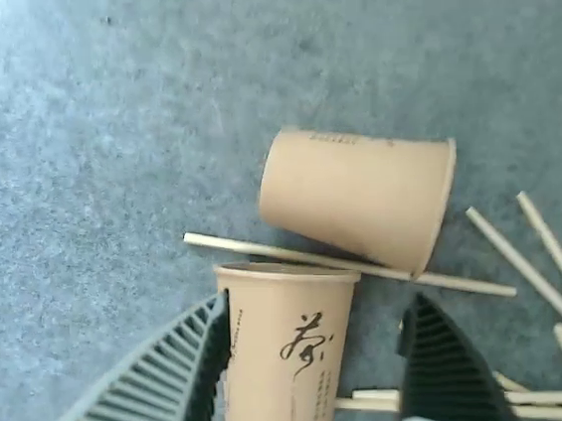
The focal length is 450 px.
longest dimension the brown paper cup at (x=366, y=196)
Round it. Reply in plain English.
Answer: Probably 0.09 m.
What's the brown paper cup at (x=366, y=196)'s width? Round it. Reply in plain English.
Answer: It measures about 0.06 m.
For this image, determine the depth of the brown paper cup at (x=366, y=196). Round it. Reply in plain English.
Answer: I'd estimate 0.20 m.
